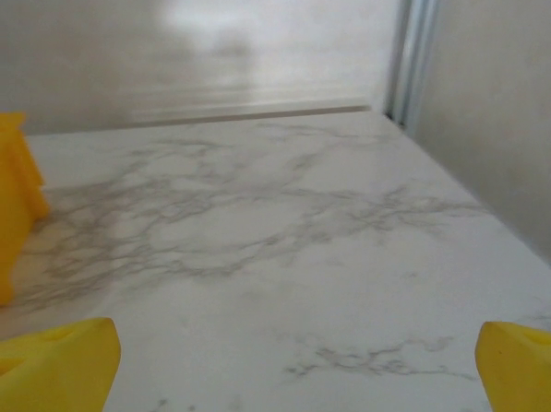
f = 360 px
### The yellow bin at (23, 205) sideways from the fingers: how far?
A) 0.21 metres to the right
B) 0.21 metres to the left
B)

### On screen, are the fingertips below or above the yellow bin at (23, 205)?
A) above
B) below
B)

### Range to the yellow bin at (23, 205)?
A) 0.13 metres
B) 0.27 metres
B)

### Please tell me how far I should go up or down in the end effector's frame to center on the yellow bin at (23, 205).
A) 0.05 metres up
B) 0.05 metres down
B)

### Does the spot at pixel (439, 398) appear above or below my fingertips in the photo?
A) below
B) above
A)

